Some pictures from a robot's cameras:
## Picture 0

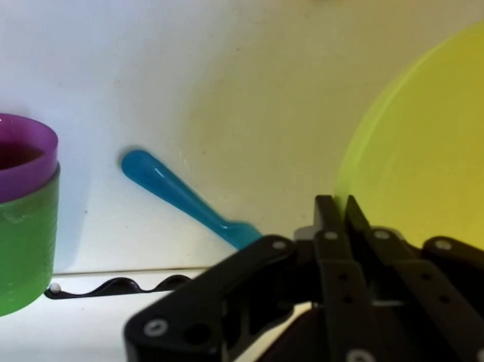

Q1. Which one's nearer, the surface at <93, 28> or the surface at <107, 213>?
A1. the surface at <93, 28>

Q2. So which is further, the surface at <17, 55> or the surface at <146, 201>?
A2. the surface at <146, 201>

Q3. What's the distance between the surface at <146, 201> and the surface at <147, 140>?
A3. about 4.7 cm

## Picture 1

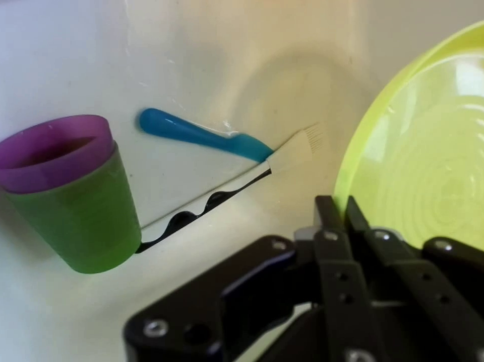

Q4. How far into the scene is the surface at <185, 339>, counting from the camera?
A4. about 8.6 cm

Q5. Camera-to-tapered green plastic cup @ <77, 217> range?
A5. about 25.0 cm

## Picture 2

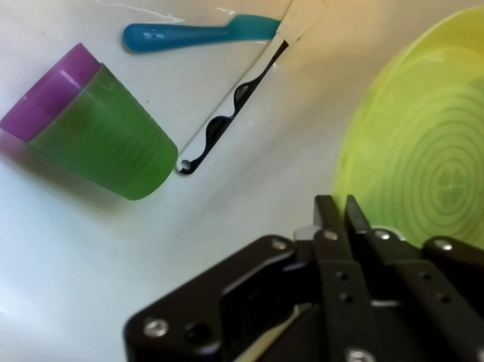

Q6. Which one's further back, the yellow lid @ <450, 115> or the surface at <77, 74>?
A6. the surface at <77, 74>

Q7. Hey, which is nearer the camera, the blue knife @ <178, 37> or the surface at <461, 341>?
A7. the surface at <461, 341>

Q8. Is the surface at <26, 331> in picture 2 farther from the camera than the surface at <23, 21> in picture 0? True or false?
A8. true

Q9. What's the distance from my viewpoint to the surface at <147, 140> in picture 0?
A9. about 25.8 cm

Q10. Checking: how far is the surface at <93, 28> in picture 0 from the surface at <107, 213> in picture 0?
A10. about 12.3 cm

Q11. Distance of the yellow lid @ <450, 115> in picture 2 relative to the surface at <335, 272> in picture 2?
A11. about 14.3 cm

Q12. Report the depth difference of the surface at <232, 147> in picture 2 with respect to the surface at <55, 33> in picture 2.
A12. about 6.8 cm

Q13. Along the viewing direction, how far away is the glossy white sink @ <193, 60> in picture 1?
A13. about 33.7 cm

